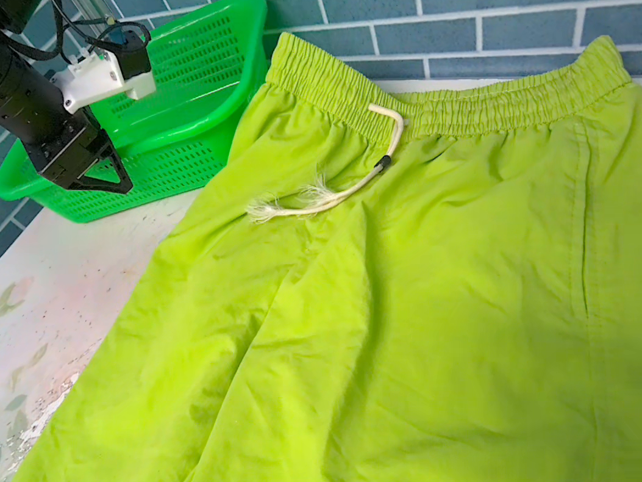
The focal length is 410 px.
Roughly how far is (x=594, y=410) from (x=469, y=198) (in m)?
0.183

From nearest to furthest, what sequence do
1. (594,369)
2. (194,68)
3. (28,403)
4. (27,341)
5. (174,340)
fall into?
1. (594,369)
2. (174,340)
3. (28,403)
4. (27,341)
5. (194,68)

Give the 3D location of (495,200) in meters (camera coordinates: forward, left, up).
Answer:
(0.358, -0.145, 0.029)

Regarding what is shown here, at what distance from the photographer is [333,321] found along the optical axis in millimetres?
333

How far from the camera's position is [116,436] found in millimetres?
349

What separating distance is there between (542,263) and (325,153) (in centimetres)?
22.0

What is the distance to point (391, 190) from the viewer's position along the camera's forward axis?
0.397m

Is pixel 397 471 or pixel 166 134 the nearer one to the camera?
pixel 397 471

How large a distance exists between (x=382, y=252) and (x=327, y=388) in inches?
4.92

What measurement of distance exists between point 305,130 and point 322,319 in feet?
0.637

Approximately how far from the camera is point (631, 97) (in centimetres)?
35.6

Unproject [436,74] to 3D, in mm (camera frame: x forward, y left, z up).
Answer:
(531, -137, 184)

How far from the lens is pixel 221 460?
28.7 cm

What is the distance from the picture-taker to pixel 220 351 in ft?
1.133

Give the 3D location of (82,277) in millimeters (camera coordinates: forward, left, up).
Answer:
(514, 308, -46)

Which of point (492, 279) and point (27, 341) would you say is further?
point (27, 341)

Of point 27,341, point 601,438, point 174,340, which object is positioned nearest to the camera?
point 601,438

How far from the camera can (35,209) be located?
695 mm

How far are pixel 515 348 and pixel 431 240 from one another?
0.359 feet

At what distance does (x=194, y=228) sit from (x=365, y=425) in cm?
25.5

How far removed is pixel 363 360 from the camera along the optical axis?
307mm

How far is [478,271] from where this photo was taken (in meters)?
0.327

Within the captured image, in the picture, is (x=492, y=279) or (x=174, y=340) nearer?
(x=492, y=279)
